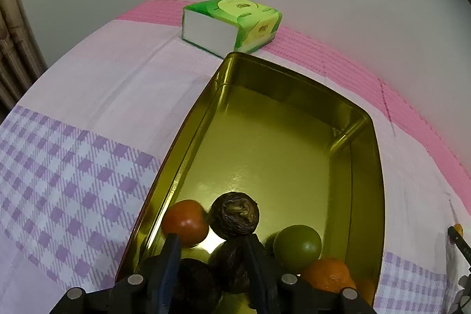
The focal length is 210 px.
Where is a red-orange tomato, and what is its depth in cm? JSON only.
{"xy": [185, 222], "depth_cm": 13.7}
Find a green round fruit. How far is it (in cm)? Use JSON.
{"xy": [298, 247], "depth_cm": 13.4}
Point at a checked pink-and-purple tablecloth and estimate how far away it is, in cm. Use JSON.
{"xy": [53, 171], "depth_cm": 16.2}
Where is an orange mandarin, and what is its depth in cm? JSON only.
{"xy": [328, 273], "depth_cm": 10.8}
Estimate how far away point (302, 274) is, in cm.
12.0
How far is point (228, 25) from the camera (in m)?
0.20
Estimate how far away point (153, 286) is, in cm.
7.3
